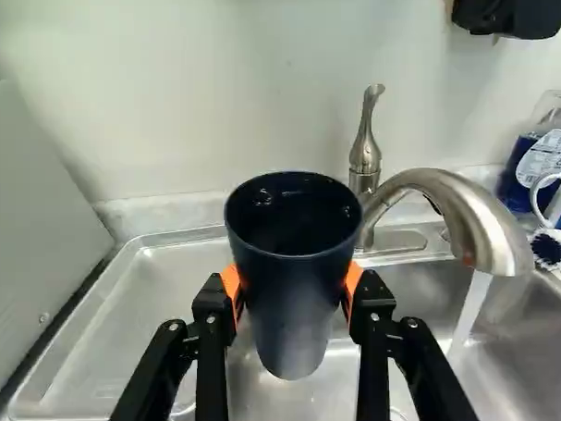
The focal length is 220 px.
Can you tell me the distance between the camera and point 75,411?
0.242 m

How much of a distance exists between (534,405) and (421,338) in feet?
1.524

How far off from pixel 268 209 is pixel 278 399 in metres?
0.367

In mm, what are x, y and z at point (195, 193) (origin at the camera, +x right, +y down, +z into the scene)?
(-175, -33, 468)

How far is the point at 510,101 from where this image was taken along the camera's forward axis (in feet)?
1.245

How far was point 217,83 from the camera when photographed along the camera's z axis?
37.3cm

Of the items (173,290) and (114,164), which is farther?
(114,164)

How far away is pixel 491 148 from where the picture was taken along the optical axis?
0.425m

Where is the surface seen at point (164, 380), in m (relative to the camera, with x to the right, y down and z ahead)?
(-0.053, 0.079, 0.099)

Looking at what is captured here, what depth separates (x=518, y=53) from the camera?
1.125 feet

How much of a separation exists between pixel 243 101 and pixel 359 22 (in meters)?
0.208

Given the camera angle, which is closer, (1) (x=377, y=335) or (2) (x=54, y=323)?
(1) (x=377, y=335)

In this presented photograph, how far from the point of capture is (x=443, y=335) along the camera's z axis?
431 mm

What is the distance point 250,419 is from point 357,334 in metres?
0.307

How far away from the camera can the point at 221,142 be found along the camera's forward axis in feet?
1.382

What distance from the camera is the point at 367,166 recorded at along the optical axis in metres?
0.322

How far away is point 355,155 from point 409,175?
11.1 centimetres

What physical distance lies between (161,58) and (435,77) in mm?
442

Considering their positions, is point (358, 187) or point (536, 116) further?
point (536, 116)

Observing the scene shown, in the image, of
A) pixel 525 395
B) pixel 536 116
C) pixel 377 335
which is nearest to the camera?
pixel 377 335

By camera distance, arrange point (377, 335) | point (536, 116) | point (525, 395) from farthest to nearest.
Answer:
point (536, 116) > point (525, 395) > point (377, 335)

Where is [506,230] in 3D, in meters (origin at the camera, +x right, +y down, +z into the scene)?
(0.165, 0.015, 0.151)

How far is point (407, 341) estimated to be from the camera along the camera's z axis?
4.17 inches
